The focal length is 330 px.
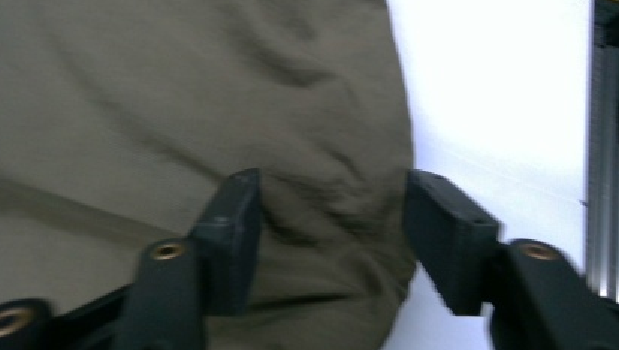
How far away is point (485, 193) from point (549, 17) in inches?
4.54

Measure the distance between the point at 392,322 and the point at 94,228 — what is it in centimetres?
11.9

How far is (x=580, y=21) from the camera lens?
0.180 meters

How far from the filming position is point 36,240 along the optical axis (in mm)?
121

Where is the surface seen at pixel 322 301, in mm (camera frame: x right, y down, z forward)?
(4, 44, 113)

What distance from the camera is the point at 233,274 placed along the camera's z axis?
70 mm

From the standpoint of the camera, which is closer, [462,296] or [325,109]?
[462,296]

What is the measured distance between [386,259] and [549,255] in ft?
0.197

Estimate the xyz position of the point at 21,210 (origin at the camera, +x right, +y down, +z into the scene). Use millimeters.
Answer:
(-112, 14, 124)

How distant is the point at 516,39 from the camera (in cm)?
17.2

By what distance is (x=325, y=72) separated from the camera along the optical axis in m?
0.154

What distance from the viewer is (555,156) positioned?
0.498ft

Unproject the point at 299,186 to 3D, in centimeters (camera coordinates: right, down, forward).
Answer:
(-0.4, 0.4, 12.9)

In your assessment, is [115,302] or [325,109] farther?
[325,109]

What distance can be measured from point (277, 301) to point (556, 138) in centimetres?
14.9

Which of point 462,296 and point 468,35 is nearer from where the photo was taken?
point 462,296

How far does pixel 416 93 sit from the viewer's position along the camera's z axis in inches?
6.22

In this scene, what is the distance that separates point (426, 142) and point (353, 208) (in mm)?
52

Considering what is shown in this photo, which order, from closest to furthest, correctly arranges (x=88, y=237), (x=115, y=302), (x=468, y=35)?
(x=115, y=302), (x=88, y=237), (x=468, y=35)

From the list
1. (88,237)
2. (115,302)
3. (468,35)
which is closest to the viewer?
(115,302)

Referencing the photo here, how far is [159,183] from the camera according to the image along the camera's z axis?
13.9 cm

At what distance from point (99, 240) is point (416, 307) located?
4.89 inches

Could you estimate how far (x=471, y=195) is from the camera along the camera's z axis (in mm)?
143
